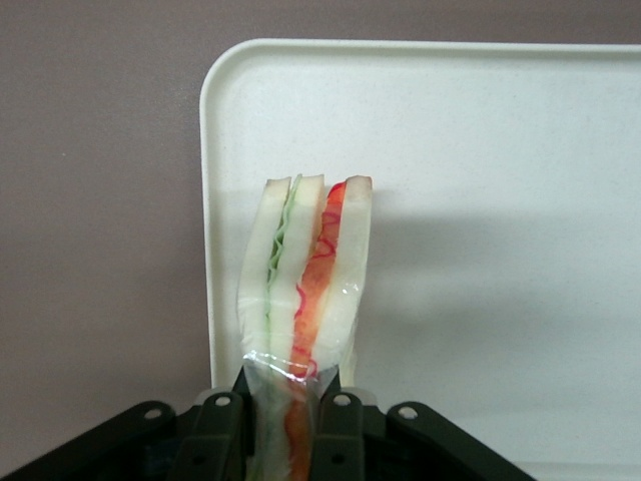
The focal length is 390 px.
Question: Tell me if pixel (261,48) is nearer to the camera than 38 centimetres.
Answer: yes

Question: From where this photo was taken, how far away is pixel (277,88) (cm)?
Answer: 20.5

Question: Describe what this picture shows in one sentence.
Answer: A black two-fingered gripper holds a layered sandwich with green and orange-red fillings in clear wrapping over a white tray on a grey-brown surface.

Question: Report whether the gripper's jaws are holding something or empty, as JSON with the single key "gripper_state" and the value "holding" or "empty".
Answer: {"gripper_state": "holding"}

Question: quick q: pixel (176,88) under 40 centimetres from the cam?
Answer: yes

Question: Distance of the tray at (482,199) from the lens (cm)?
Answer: 21.6

